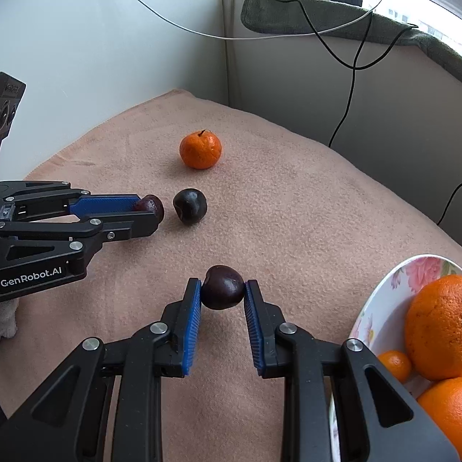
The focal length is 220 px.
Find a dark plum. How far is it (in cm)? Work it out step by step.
Location: (223, 287)
Edge pixels: (216, 309), (230, 267)
Span in the image = √((230 − 216)² + (309 − 267)²) = 44 px
Physical span ≈ 2.4 cm
Distance = focal length × physical span / span in the image = 220 × 2.4 / 44 = 12.0 cm
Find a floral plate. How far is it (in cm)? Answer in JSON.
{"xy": [378, 326], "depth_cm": 10.1}
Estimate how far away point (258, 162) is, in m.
0.215
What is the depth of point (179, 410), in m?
0.099
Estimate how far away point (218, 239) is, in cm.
16.9
